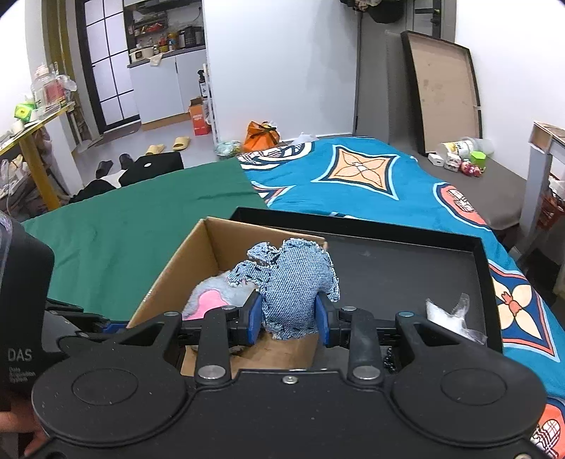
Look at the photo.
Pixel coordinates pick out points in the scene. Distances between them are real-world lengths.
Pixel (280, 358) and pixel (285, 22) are 1567mm apart.
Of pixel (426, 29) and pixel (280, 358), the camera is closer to pixel (280, 358).
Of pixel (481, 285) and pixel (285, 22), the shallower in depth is pixel (481, 285).
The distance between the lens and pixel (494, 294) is 264mm.
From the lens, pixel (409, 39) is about 573mm away.
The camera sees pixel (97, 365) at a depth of 48mm.
